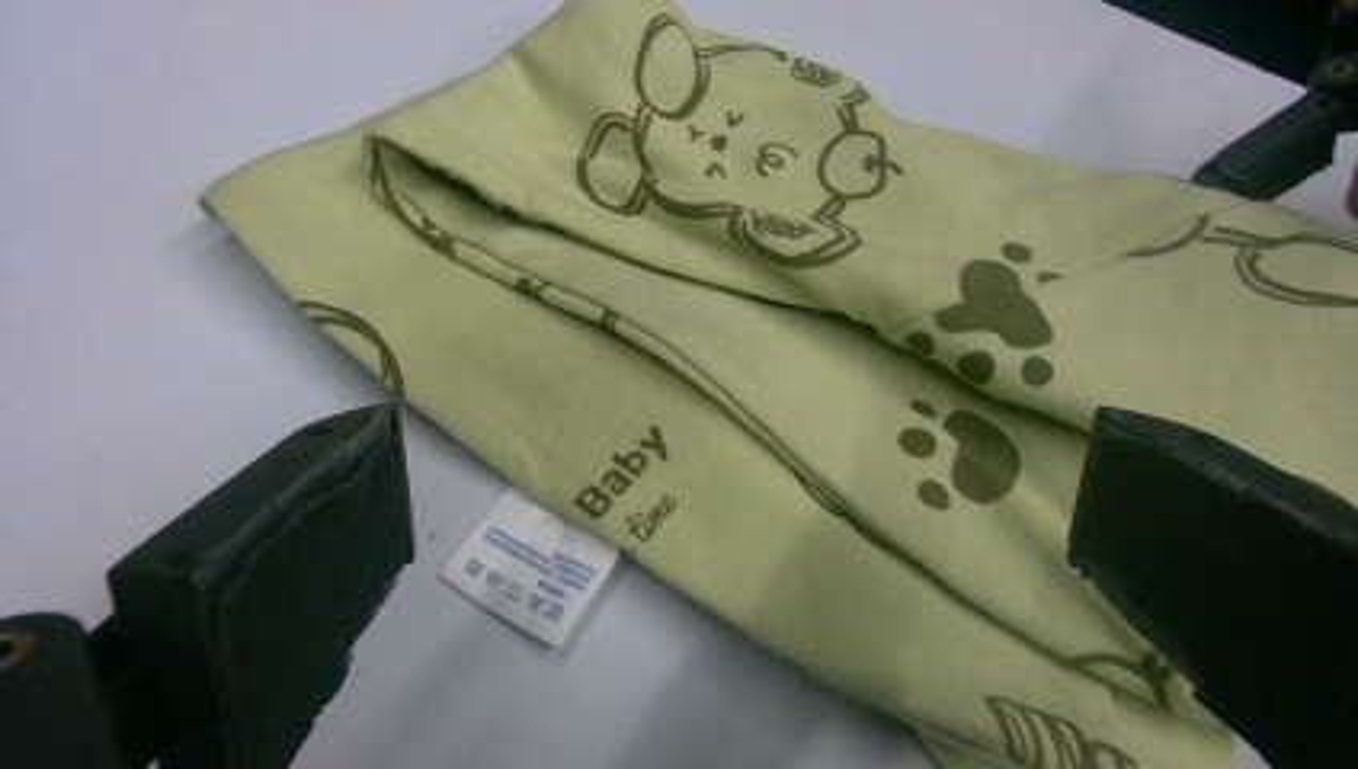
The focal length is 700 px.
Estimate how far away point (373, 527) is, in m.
0.077
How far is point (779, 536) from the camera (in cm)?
12.6
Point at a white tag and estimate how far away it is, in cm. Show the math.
Location: (530, 568)
Edges: (472, 532), (590, 603)
Span in the image = √((590 − 472)² + (603 − 532)²) = 138 px
True span ≈ 2.6 cm
Depth = focal length × true span / span in the image = 700 × 2.6 / 138 = 13.2 cm
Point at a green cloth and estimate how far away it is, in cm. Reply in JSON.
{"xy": [834, 366], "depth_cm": 15.3}
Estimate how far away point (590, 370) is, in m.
0.140
